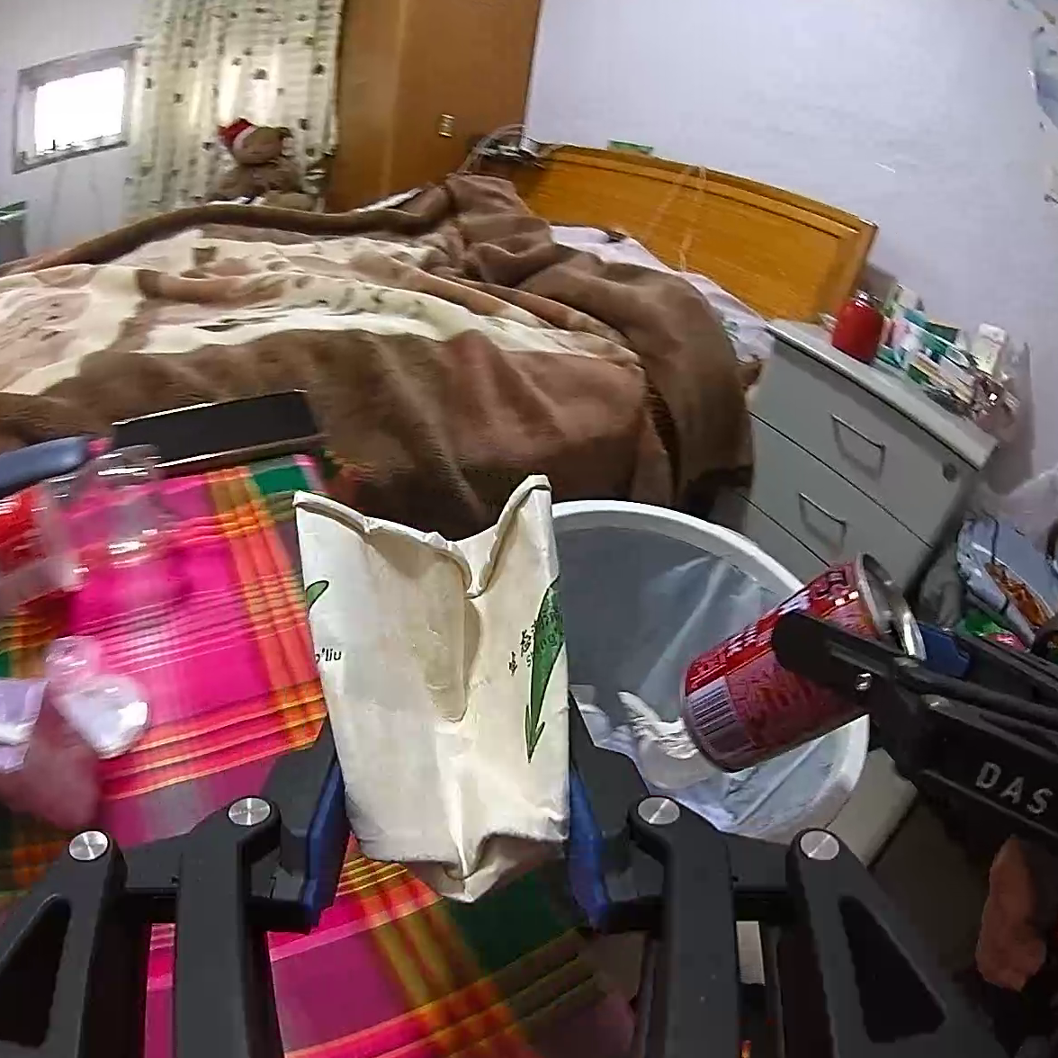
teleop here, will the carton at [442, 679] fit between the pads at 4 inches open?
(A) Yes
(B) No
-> (A)
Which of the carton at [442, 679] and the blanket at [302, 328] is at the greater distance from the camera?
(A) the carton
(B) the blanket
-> (B)
